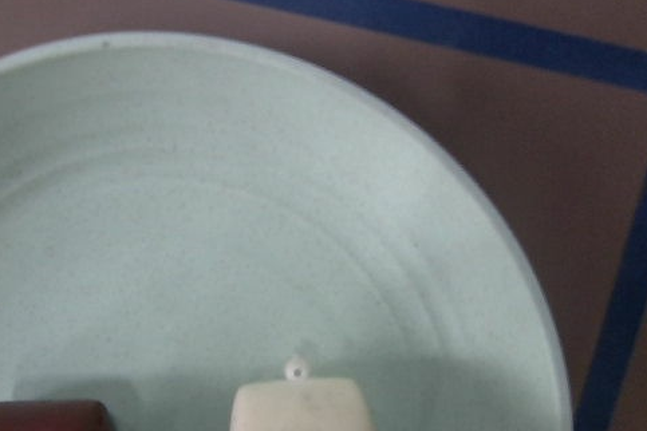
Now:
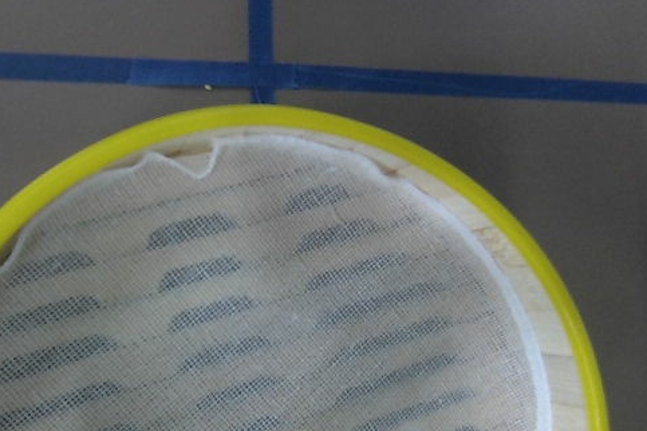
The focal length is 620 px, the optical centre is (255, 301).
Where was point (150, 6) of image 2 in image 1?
out of view
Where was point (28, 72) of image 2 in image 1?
out of view
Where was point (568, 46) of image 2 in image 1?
out of view
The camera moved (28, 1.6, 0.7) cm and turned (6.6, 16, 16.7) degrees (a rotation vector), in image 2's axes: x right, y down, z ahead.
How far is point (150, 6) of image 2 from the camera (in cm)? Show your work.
Match in image 1: out of view, so can't triangulate
Depth by eye ≈ 22.9 cm
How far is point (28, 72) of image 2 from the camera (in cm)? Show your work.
Match in image 1: out of view, so can't triangulate
Depth by eye ≈ 21.8 cm
